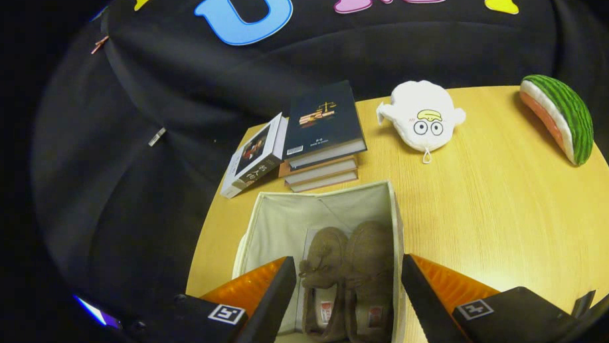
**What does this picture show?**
A two-fingered gripper is over an open fabric box with brown shoes inside, on a wooden table with books, a white plush toy with a face and a watermelon-slice toy.

**camera to the point near (503, 212) distance pls
In inches, please. Tell me briefly.**
Its depth is about 10.2 in.

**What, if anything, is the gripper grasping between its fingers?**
Nothing; its fingers are open.

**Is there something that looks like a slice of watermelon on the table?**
Yes, there is.

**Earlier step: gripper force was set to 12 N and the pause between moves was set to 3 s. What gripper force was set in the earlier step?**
12 N

